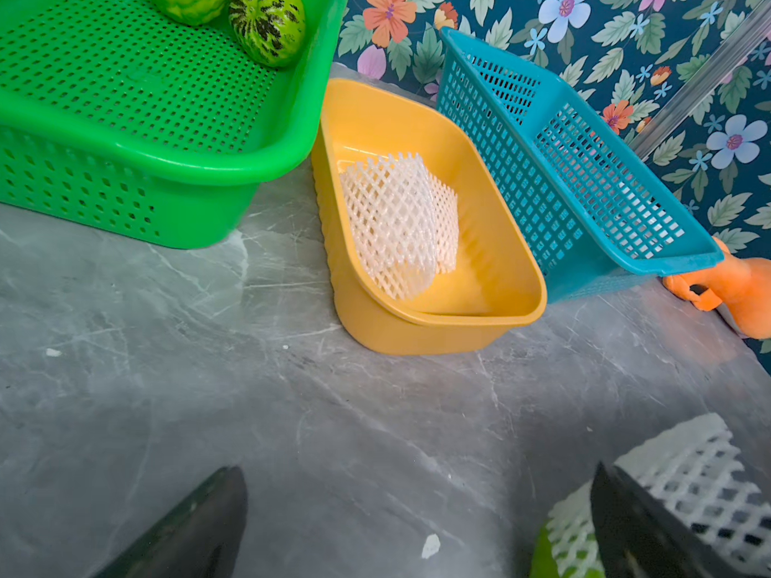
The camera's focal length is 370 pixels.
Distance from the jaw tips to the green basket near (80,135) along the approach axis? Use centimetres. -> About 9.0 centimetres.
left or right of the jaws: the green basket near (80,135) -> Left.
